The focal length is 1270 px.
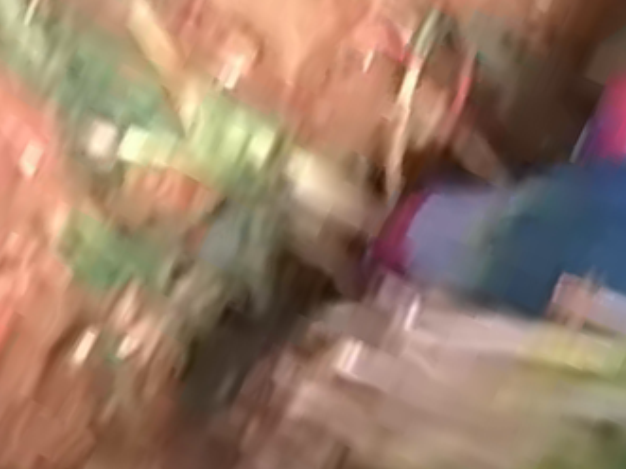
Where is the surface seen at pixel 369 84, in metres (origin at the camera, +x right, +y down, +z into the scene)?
(0.101, -0.269, 2.254)

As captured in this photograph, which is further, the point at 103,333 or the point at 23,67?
the point at 23,67

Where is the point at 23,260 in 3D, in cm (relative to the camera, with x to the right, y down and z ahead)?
(-40.1, 3.5, 177.8)

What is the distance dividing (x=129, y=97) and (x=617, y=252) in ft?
2.75

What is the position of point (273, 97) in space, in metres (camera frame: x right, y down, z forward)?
(-0.067, -0.233, 2.148)

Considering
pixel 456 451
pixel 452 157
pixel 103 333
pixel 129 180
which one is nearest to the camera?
pixel 456 451

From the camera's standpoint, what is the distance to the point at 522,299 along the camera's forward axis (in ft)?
5.15

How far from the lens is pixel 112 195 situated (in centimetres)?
193.1

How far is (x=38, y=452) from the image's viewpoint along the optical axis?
1.67 meters

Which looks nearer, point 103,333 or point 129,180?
point 103,333

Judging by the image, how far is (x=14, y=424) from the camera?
5.479ft

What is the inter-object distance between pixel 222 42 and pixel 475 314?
0.84 metres

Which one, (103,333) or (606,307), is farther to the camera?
(103,333)

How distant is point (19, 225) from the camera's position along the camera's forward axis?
181.0cm

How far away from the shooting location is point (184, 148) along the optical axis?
2.00 metres

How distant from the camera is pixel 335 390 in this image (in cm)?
153.3

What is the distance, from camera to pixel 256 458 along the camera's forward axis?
5.404 ft

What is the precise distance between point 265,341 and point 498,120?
2.664 ft

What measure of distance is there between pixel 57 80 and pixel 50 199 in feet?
0.75

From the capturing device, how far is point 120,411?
1.74 metres

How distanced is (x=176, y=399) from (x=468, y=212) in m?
0.48

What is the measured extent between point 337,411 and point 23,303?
1.608 ft

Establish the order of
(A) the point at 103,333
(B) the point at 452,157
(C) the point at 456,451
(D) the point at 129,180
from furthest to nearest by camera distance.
(B) the point at 452,157 → (D) the point at 129,180 → (A) the point at 103,333 → (C) the point at 456,451
